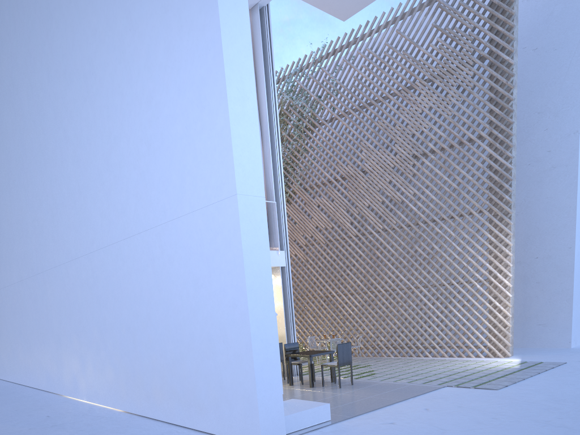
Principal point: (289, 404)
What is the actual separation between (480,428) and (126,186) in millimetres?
2885

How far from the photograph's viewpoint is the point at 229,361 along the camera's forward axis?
9.15ft

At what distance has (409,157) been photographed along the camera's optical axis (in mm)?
5712

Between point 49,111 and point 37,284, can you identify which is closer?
point 49,111

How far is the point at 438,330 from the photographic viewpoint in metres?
5.93

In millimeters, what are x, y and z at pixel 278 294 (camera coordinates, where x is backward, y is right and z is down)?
(-5206, -130, -1236)

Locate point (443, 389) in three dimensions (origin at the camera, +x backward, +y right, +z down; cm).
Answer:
(-397, 130, -13)

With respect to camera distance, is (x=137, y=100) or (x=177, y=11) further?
(x=137, y=100)

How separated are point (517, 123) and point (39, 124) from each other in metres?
5.42

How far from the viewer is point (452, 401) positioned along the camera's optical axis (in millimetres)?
3499

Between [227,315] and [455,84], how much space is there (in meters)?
4.53

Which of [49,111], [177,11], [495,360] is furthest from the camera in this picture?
[495,360]

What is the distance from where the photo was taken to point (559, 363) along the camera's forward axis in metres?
4.72

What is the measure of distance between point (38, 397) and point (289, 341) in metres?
3.04

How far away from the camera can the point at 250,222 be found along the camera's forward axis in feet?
8.22

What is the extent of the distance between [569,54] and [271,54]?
11.2ft

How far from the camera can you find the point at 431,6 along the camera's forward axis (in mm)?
5256

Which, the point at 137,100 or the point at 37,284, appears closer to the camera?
the point at 137,100

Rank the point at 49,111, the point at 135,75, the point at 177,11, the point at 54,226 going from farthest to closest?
the point at 54,226, the point at 49,111, the point at 135,75, the point at 177,11

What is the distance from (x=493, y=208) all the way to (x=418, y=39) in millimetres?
2207

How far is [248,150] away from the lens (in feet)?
8.06

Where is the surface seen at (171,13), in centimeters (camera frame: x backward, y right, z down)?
(-254, -65, -213)

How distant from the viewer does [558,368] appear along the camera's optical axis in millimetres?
4499
